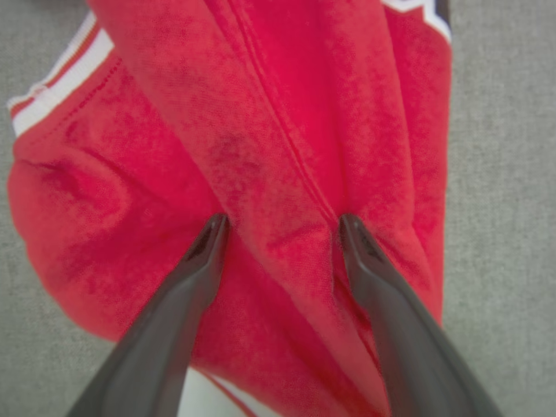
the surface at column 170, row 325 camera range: 6.8 cm
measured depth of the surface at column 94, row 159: 9.5 cm
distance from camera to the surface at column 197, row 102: 9.0 cm
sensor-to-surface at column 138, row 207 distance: 9.8 cm
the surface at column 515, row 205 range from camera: 10.9 cm
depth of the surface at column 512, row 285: 11.1 cm
